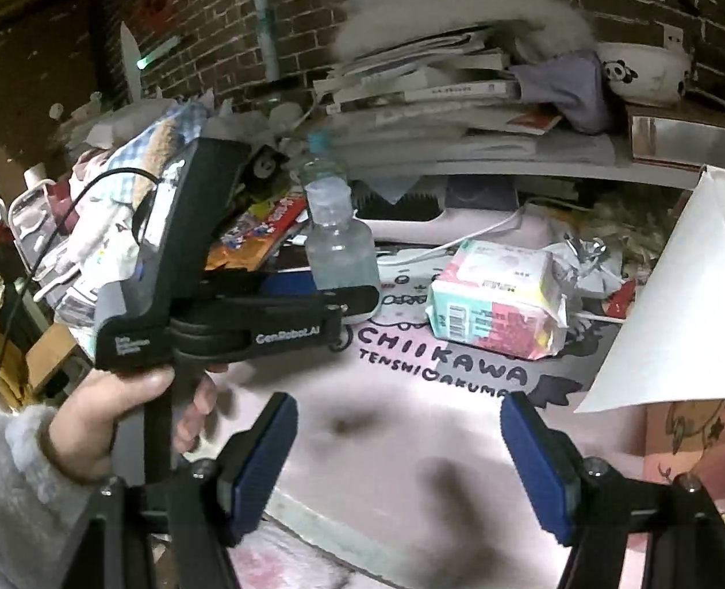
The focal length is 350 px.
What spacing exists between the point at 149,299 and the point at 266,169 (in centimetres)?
38.0

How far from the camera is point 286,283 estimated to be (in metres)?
0.261

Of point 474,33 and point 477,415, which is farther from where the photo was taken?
point 474,33

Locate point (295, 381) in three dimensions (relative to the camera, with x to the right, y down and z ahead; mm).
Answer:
(-47, 60, 235)

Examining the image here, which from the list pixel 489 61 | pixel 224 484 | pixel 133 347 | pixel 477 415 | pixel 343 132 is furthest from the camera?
pixel 343 132

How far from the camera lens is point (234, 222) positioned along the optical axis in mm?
432

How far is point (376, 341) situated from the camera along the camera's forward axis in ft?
0.826

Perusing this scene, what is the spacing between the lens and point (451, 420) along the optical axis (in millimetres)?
190

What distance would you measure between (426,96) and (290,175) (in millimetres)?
195

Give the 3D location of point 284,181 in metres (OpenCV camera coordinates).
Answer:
(-0.110, -0.156, 0.467)

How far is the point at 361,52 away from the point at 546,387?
473mm

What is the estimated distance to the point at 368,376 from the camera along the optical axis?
0.228 metres

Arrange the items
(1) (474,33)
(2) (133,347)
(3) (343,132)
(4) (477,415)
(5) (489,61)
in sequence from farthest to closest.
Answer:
(3) (343,132) → (5) (489,61) → (1) (474,33) → (4) (477,415) → (2) (133,347)

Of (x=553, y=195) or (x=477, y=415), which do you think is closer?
(x=477, y=415)

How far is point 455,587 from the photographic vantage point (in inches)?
4.56

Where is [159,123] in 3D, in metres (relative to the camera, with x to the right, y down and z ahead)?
(-0.226, -0.185, 0.305)

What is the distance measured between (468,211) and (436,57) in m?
0.191

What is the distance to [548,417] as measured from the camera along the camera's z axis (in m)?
0.175

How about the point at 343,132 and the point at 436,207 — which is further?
the point at 343,132

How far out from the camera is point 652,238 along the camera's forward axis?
243 mm

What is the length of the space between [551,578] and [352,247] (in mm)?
225

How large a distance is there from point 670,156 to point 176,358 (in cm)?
38.8

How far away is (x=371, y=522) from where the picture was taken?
151 millimetres
